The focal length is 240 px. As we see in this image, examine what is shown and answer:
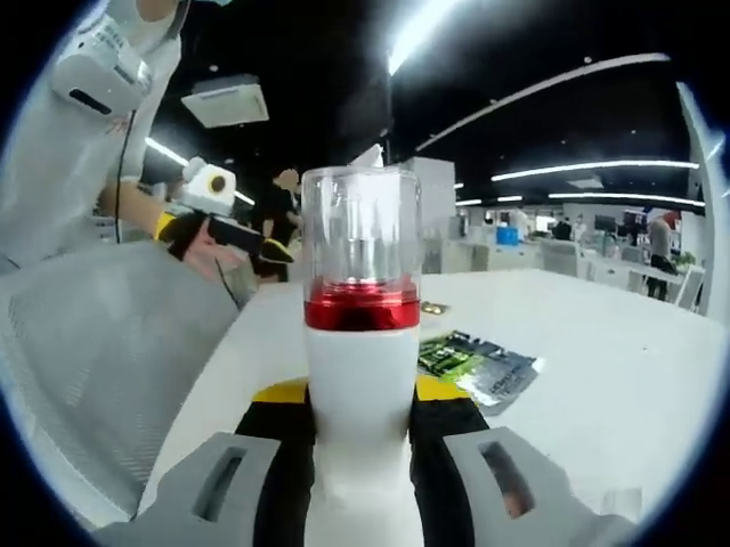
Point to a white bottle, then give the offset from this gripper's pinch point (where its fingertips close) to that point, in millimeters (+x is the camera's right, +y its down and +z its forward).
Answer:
[361,342], offset (-12, -34, -55)

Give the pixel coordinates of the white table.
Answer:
(615, 342)

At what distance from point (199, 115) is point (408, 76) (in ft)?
8.746

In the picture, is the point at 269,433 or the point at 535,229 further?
the point at 535,229

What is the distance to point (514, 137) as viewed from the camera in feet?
10.256

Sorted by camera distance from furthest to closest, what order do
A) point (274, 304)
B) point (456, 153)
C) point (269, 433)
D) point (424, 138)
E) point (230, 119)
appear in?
1. point (456, 153)
2. point (424, 138)
3. point (230, 119)
4. point (274, 304)
5. point (269, 433)

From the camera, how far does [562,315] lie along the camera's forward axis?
362 millimetres

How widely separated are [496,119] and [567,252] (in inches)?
105.96

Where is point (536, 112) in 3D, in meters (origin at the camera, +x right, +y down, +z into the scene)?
(2.547, -2.360, 2.201)

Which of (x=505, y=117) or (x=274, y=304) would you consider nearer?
(x=274, y=304)

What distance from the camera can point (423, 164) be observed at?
4.618 metres

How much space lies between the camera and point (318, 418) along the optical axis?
78mm

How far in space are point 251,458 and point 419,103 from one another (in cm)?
386.0

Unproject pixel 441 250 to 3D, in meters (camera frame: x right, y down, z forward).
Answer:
(1.388, -0.415, 4.007)

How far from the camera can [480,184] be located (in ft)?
17.123

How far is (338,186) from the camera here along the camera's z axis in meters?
0.070

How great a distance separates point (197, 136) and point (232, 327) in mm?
4304

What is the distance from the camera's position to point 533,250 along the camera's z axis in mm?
2089

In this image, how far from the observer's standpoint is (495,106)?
2.276 metres
